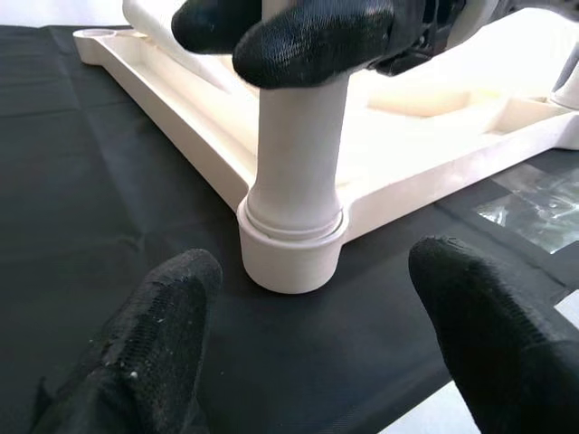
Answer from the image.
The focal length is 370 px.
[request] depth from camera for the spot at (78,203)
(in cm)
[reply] Roughly 23.6cm.
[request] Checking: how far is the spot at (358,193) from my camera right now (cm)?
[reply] Roughly 19.2cm.
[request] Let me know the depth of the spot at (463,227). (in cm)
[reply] Roughly 23.9cm.
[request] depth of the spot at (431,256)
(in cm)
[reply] Roughly 9.1cm.
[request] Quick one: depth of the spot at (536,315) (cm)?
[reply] Roughly 6.1cm.
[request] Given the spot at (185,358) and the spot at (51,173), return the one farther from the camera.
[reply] The spot at (51,173).
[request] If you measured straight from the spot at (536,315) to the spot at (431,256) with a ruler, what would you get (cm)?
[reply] Roughly 3.1cm.
